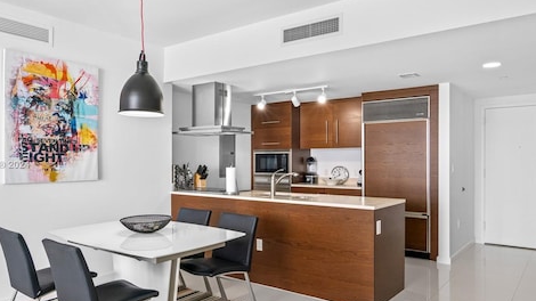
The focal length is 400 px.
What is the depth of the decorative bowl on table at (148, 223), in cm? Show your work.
Endpoints: (119, 221), (171, 219)
Physical size ≈ 40.3 cm
Size in pixels = √((171 − 119)² + (221 − 219)²) = 52 px
Distance from the camera = focal length × physical size / size in pixels = 400 × 40.3 / 52 = 310.0 cm
